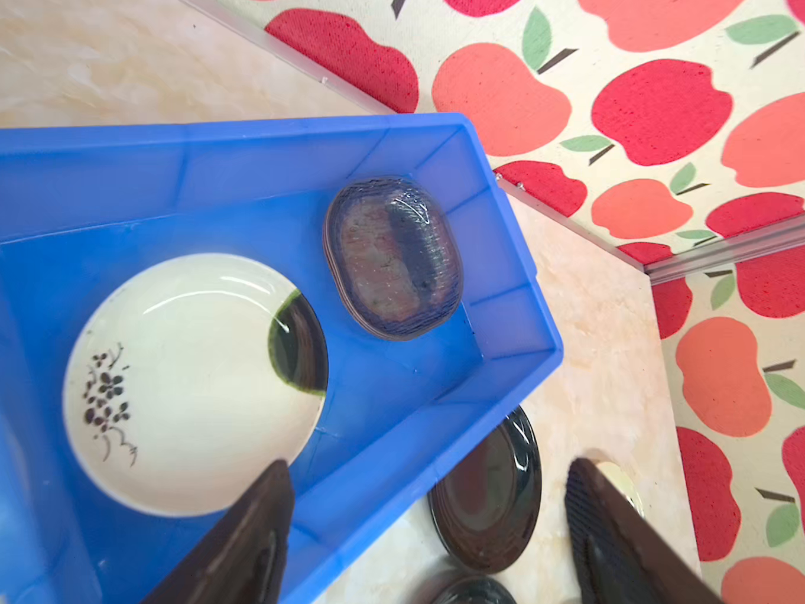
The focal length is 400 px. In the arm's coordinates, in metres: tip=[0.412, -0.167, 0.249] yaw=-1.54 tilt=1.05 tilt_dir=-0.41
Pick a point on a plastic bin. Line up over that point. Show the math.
Plastic bin: at (32, 217)
Going straight down, the gripper lands at: (222, 462)
Gap right in the image ≈ -0.125 m
Gap up in the image ≈ 0.118 m
Image right, in the arm's axes = (cos(yaw), sin(yaw)) = (cos(-1.54), sin(-1.54)) = (0.031, -1.000)
Image up, in the arm's axes = (-sin(yaw), cos(yaw)) = (1.000, 0.031)
Move = gap right × image right + gap up × image up = -0.125 × (0.031, -1.000) + 0.118 × (1.000, 0.031) = (0.114, 0.129) m
Goal = tip + move = (0.412, -0.167) + (0.114, 0.129) = (0.526, -0.038) m
Length of the move = √(0.114² + 0.129²) = 0.172 m
Lined up before the move (within 0.02 m)? 0.172 ≥ 0.02, so no
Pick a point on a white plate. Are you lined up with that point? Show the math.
White plate: at (198, 355)
Going straight down, the gripper lands at: (222, 462)
Gap right in the image ≈ -0.026 m
Gap up in the image ≈ 0.061 m
Image right, in the arm's axes = (cos(yaw), sin(yaw)) = (cos(-1.54), sin(-1.54)) = (0.031, -1.000)
Image up, in the arm's axes = (-sin(yaw), cos(yaw)) = (1.000, 0.031)
Move = gap right × image right + gap up × image up = -0.026 × (0.031, -1.000) + 0.061 × (1.000, 0.031) = (0.060, 0.028) m
Goal = tip + move = (0.412, -0.167) + (0.060, 0.028) = (0.472, -0.139) m
Length of the move = √(0.060² + 0.028²) = 0.066 m
Lined up (within 0.02 m)? 0.066 ≥ 0.02, so no
